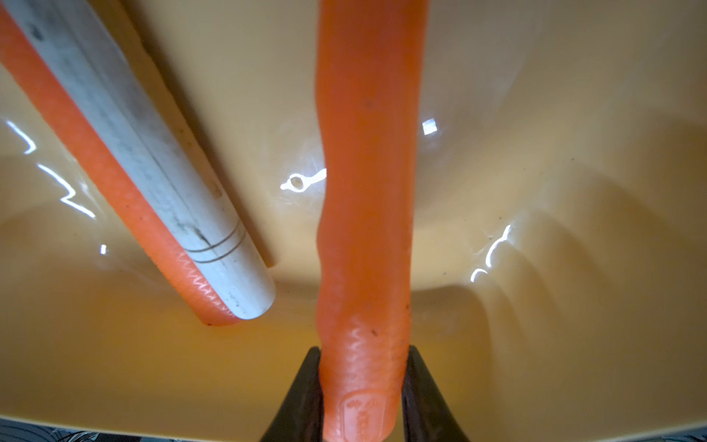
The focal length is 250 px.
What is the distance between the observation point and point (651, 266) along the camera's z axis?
76 mm

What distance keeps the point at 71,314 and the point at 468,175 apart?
198mm

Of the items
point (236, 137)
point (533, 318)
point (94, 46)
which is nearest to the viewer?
point (94, 46)

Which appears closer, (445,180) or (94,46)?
(94,46)

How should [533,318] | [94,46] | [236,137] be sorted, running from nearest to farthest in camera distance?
[94,46], [236,137], [533,318]

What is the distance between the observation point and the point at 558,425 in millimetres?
94

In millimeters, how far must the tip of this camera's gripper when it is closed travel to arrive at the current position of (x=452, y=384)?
73

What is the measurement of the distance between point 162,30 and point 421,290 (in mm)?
156

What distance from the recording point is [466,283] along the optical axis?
0.14 meters

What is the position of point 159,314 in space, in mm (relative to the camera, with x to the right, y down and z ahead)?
(-113, 50, 140)

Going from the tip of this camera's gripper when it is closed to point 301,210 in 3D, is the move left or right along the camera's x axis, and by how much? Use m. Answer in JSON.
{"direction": "left", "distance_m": 0.028}

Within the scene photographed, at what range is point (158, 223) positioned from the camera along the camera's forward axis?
0.329ft

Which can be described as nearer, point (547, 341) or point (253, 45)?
point (253, 45)

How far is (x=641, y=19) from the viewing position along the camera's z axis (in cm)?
6.7

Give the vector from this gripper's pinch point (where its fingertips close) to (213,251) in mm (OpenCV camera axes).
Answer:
(-59, -38, 4)

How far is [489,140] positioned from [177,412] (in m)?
0.18

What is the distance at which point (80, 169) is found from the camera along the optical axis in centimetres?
10.6

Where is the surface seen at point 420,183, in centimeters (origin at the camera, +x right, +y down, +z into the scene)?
(2.5, -1.3, 10.4)

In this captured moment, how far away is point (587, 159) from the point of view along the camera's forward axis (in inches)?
3.52

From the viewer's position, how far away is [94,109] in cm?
6.6

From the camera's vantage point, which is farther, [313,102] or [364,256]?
[313,102]

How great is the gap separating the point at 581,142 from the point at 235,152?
0.13 metres

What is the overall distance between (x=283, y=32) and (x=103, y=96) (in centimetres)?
5.0

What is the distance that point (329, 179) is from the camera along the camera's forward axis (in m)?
0.06

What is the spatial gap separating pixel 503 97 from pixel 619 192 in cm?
5.0

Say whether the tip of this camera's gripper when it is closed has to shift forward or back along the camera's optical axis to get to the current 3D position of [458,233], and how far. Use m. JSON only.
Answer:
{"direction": "forward", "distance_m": 0.027}

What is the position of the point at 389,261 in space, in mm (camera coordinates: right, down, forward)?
(7, 10, 62)
